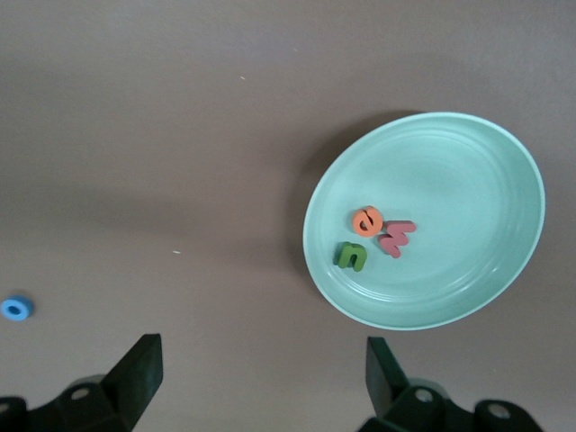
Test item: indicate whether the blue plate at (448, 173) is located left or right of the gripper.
right

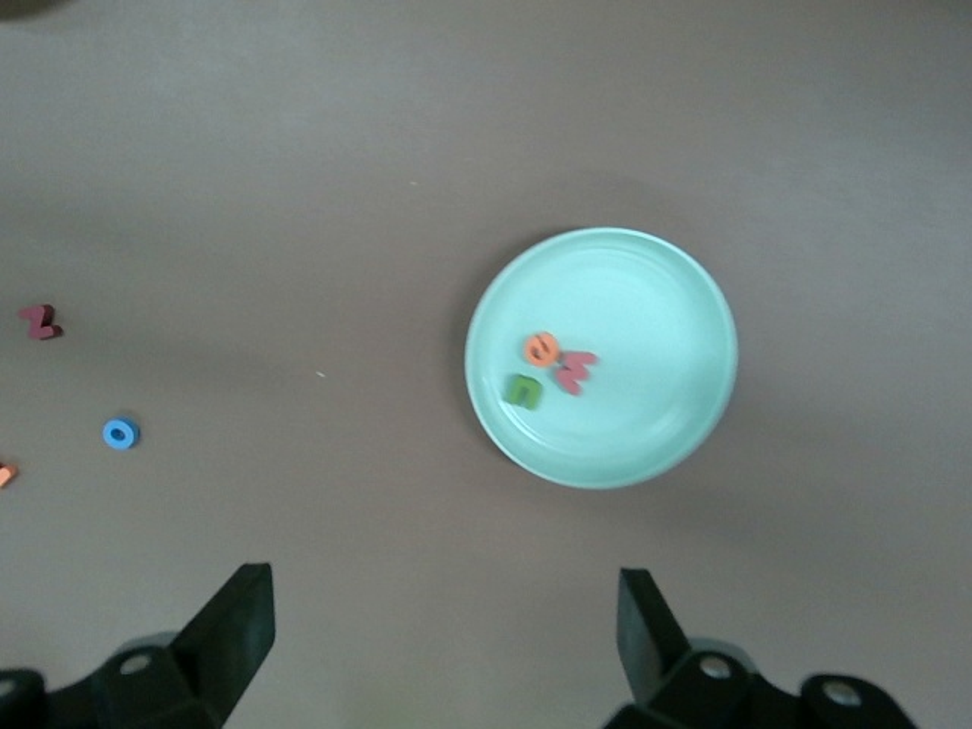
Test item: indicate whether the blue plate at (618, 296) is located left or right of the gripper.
right

